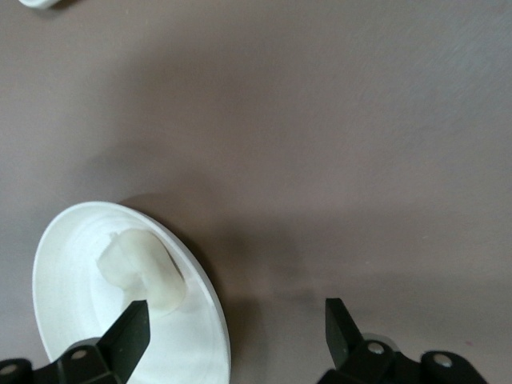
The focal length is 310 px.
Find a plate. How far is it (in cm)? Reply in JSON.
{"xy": [72, 321], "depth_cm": 24.7}
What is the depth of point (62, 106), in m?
0.256
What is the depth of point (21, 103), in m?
0.279
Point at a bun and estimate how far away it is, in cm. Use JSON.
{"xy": [145, 277], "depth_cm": 20.5}
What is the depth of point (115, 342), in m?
0.115
